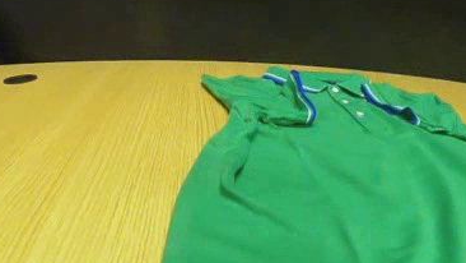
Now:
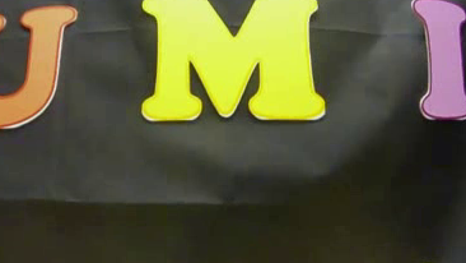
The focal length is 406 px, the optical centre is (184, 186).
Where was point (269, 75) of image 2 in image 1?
out of view
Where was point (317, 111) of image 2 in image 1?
out of view
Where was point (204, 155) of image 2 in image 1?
out of view
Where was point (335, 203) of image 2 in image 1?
[423, 3]
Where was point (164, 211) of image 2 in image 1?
out of view
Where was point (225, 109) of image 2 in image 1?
out of view
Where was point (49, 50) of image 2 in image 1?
out of view
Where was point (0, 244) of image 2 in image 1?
[62, 28]
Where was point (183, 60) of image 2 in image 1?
out of view
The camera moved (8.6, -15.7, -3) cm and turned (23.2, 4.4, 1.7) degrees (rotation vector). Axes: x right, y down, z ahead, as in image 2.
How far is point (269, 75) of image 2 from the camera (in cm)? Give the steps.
Same point in image 1: out of view, so can't triangulate
Depth by eye ≈ 71.1 cm
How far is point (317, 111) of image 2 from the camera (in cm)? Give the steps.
Same point in image 1: out of view, so can't triangulate
Depth by eye ≈ 71.2 cm
